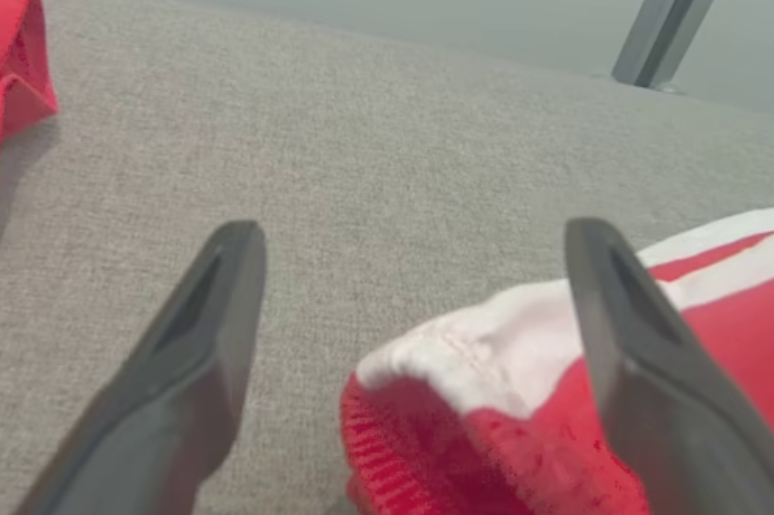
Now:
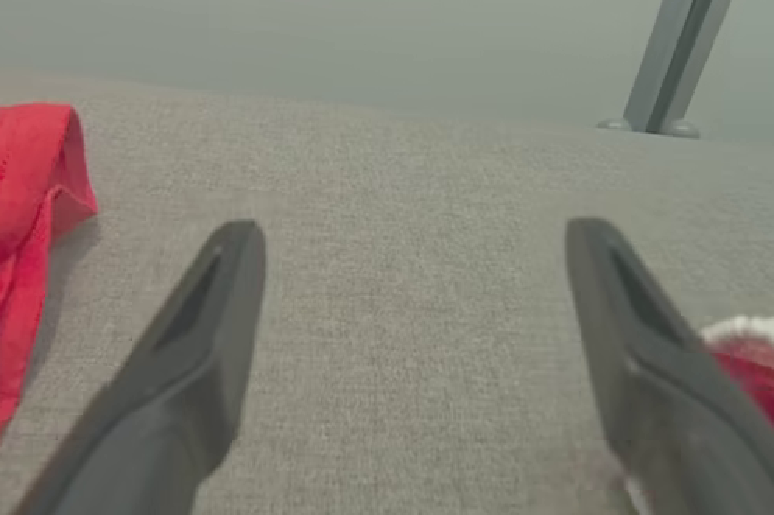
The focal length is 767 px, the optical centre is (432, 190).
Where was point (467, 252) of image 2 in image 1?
[460, 190]
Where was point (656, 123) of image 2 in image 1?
[647, 77]
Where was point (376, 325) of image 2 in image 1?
[360, 259]
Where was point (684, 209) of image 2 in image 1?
[685, 166]
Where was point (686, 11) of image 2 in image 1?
out of view
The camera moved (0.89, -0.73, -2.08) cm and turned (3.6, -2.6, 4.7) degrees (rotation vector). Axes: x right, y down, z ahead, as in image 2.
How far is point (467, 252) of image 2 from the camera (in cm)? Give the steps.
Match in image 1: (460, 190)
Lens distortion: small
With the camera's turn undone = (460, 190) rotated by (-3.6, 2.6, -4.7) degrees = (497, 235)
Disparity in x = 497 - 467 = 30 px
Pixels from centre = 497 - 432 = 65 px
Depth = (focal length * move right - pixels from centre * move ahead) / disparity = (767 * 0.89 - 65 * (-2.08)) / 30 = (682.63 - (-135.2)) / 30 = 817.83 / 30 = 27.3 cm
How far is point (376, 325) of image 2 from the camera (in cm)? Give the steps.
Match in image 1: (360, 259)
Lens distortion: small
With the camera's turn undone = (360, 259) rotated by (-3.6, 2.6, -4.7) degrees = (402, 312)
Disparity in x = 402 - 376 = 26 px
Pixels from centre = 402 - 432 = -30 px
Depth = (focal length * move right - pixels from centre * move ahead) / disparity = (767 * 0.89 - (-30) * (-2.08)) / 26 = (682.63 - 62.4) / 26 = 620.23 / 26 = 23.9 cm
